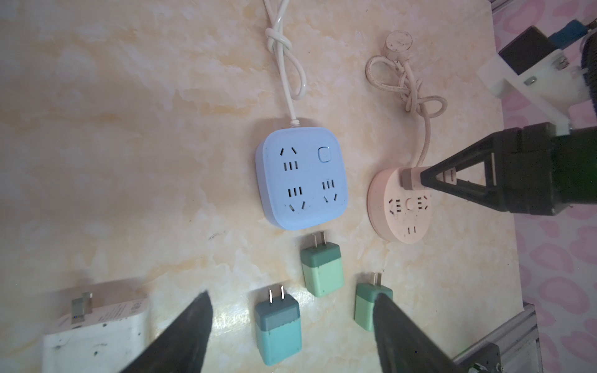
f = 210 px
Question: To bring the white adapter over to the blue socket block near column 303, row 180, does the robot need to move it down or up in the image?
Answer: up

Question: From the camera's perspective, does the hand sit right or left of the blue socket block near column 303, row 180?
Answer: left

Question: is the white adapter farther from the camera than the blue socket block near column 303, row 180 or closer? one word please
Answer: closer

Question: Does the white adapter appear to the left or to the right of the blue socket block near column 303, row 180 in the frame?
Answer: left

